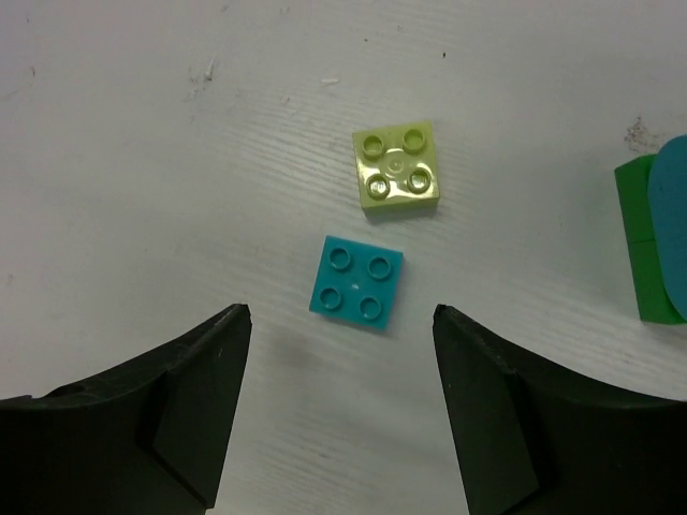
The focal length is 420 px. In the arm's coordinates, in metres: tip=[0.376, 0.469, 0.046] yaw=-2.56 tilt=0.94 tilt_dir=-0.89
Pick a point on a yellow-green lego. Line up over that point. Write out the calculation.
Yellow-green lego: at (397, 155)
Where the gripper would land: (346, 312)
Offset right in the image ~ 0.021 m
Offset up in the image ~ 0.061 m
Image right, in the arm's axes = (cos(yaw), sin(yaw)) = (cos(-2.56), sin(-2.56)) = (-0.836, -0.549)
Image up, in the arm's axes = (-sin(yaw), cos(yaw)) = (0.549, -0.836)
Move = offset right * image right + offset up * image up = 0.021 * (-0.836, -0.549) + 0.061 * (0.549, -0.836) = (0.016, -0.063) m
New position = tip + move = (0.376, 0.469) + (0.016, -0.063) = (0.392, 0.406) m
Length of the move = sqrt(0.016**2 + (-0.063)**2) = 0.065 m
Lined up before the move (within 0.02 m)? 0.065 >= 0.02, so no
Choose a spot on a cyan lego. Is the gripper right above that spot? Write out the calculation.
Cyan lego: at (354, 290)
Where the gripper would land: (346, 312)
Offset right in the image ~ 0.003 m
Offset up in the image ~ 0.009 m
Image right, in the arm's axes = (cos(yaw), sin(yaw)) = (cos(-2.56), sin(-2.56)) = (-0.836, -0.549)
Image up, in the arm's axes = (-sin(yaw), cos(yaw)) = (0.549, -0.836)
Move = offset right * image right + offset up * image up = 0.003 * (-0.836, -0.549) + 0.009 * (0.549, -0.836) = (0.002, -0.009) m
New position = tip + move = (0.376, 0.469) + (0.002, -0.009) = (0.378, 0.460) m
Length of the move = sqrt(0.002**2 + (-0.009)**2) = 0.009 m
Lined up (within 0.02 m)? 0.009 < 0.02, so yes
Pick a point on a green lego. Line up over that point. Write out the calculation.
Green lego: at (657, 310)
Where the gripper would land: (346, 312)
Offset right in the image ~ 0.116 m
Offset up in the image ~ 0.000 m
Image right, in the arm's axes = (cos(yaw), sin(yaw)) = (cos(-2.56), sin(-2.56)) = (-0.836, -0.549)
Image up, in the arm's axes = (-sin(yaw), cos(yaw)) = (0.549, -0.836)
Move = offset right * image right + offset up * image up = 0.116 * (-0.836, -0.549) + 0.000 * (0.549, -0.836) = (-0.097, -0.064) m
New position = tip + move = (0.376, 0.469) + (-0.097, -0.064) = (0.279, 0.405) m
Length of the move = sqrt((-0.097)**2 + (-0.064)**2) = 0.116 m
Lined up before the move (within 0.02 m)? 0.116 >= 0.02, so no
